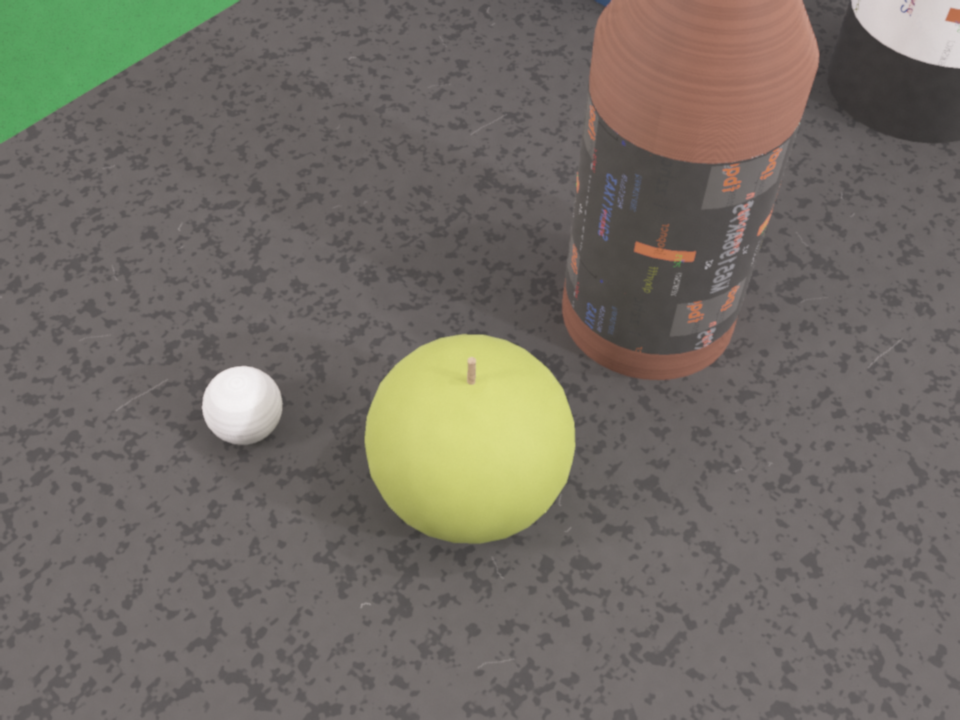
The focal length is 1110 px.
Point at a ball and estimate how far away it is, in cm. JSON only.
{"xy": [242, 405], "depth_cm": 36.2}
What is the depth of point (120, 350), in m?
0.405
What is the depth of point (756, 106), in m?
0.305
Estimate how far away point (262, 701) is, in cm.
32.7
